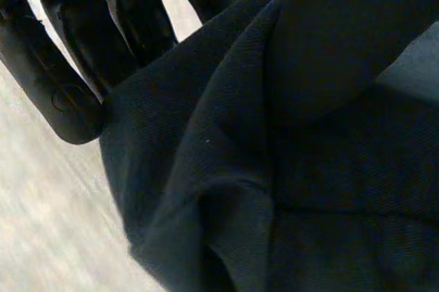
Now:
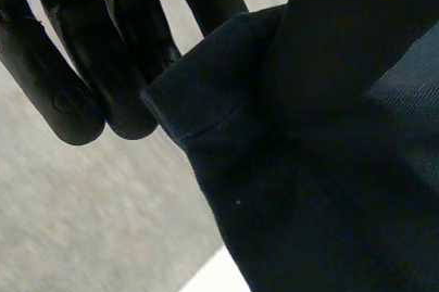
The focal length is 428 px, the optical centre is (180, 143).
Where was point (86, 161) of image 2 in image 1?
[25, 246]
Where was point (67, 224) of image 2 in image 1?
out of view
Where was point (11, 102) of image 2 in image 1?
out of view
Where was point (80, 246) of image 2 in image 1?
out of view
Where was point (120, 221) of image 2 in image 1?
out of view
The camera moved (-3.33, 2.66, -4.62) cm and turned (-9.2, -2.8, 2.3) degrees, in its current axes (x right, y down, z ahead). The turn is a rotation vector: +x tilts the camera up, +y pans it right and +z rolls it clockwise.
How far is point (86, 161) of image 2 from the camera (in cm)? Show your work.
In image 1: (25, 246)
Lens distortion: small
Without the rotation = (25, 246) rotated by (9.2, 2.8, -2.3) degrees = (55, 180)
Parallax in x = 55 - 86 = -31 px
Pixels from centre = 55 - 180 = -125 px
Depth = (focal length · move right - pixels from centre · move ahead) / parallax = (428 · (-3.33) - (-125) · (-4.62)) / (-31) = (-1425.24 - 577.5) / (-31) = -2002.74 / (-31) = 64.6 cm
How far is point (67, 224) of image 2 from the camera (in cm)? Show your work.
In image 1: out of view, so can't triangulate
Depth by eye ≈ 63.1 cm
